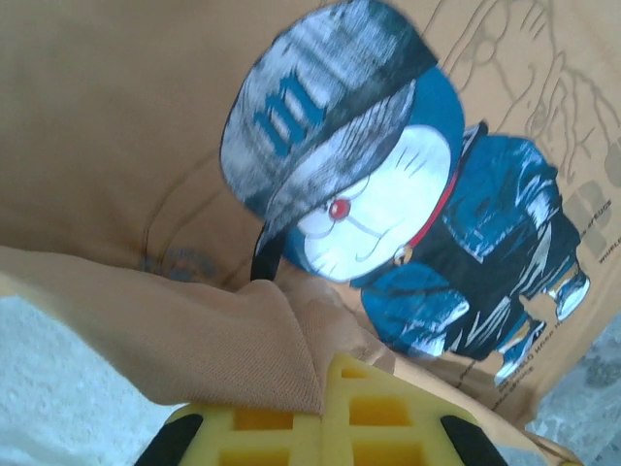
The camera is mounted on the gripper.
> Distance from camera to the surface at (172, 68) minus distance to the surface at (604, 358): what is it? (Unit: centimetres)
-29.9 cm
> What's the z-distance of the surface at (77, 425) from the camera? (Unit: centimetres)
22.0 cm
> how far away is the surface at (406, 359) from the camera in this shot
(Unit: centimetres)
30.7 cm
